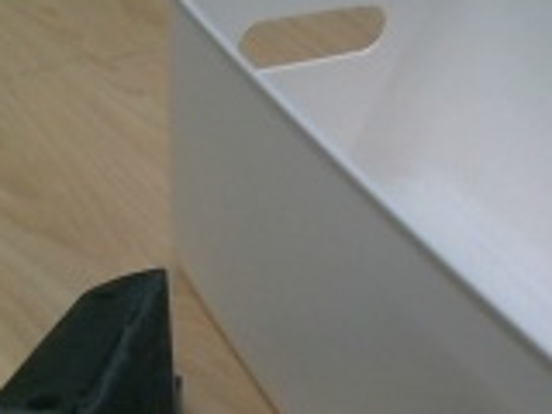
**camera to the spot at <408, 150> longer than camera to the spot at <208, 357>?
[a] Yes
[b] No**
a

**Depth reading at the spot at <70, 381>?
[a] 3 in
[b] 4 in**
a

**Could you check which is nearer to the camera, the spot at <370, 53> or the spot at <405, 408>?
[a] the spot at <370, 53>
[b] the spot at <405, 408>**
b

**How much more distant than the spot at <401, 319> is the spot at <443, 239>?
[a] 8 in
[b] 17 in**
a

**What's the straight distance from the spot at <405, 408> over to the spot at <408, 150>?
[a] 9 in
[b] 22 in
[c] 34 in
[d] 14 in**
a

**how far away is the spot at <208, 357> from the spot at <370, 53>
[a] 11 in
[b] 19 in
[c] 33 in
[d] 7 in**
d

**Tell me how far it is between the spot at <443, 239> and the spot at <401, 319>.
[a] 3 in
[b] 13 in
[c] 8 in
[d] 5 in**
c

